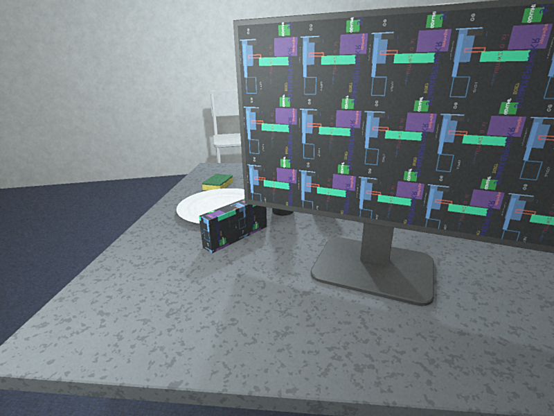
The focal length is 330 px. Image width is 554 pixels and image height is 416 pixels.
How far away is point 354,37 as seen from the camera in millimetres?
505

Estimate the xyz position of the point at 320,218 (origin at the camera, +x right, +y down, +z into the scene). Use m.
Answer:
(0.117, 0.027, 0.865)

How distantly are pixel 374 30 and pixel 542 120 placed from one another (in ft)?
0.876

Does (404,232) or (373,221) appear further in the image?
(404,232)

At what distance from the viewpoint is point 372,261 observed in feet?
2.140

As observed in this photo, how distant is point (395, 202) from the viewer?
1.894 feet

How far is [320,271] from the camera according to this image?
0.628 m

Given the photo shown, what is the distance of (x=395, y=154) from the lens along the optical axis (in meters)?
0.547

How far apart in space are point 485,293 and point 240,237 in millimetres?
498

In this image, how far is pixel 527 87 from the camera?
44.4 centimetres

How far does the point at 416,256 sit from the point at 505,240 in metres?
0.171

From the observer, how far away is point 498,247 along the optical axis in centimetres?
71.5

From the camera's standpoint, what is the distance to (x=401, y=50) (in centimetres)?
48.7

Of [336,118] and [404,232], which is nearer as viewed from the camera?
[336,118]

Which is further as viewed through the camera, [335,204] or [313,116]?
[335,204]

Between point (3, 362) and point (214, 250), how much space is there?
377 mm

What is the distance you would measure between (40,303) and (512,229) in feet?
6.395

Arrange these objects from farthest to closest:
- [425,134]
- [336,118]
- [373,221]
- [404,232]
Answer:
[404,232], [373,221], [336,118], [425,134]

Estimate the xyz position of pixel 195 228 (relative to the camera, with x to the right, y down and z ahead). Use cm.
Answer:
(-20.6, 5.2, 82.5)

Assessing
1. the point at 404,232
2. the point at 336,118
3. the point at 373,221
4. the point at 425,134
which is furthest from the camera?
the point at 404,232

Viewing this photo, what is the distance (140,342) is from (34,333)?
178 millimetres

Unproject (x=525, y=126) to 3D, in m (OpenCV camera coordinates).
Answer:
(0.353, -0.115, 0.461)

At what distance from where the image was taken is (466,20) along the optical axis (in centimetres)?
44.3
